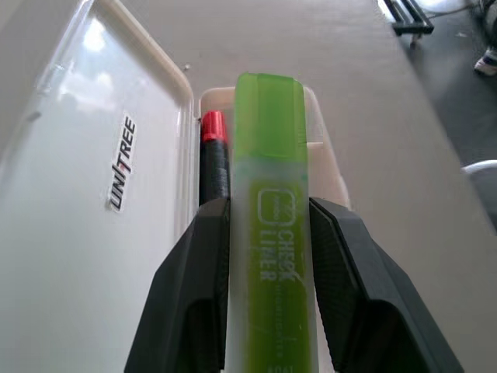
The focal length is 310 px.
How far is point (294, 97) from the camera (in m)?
0.104
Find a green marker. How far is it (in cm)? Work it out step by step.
Location: (271, 234)
Opposite edges: (231, 223), (309, 223)
Size in pixels = 309 - 231 = 78 px
Physical size ≈ 2.2 cm
Distance = focal length * physical size / size in pixels = 310 * 2.2 / 78 = 8.7 cm
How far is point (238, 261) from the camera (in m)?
0.082
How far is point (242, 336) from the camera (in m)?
0.080
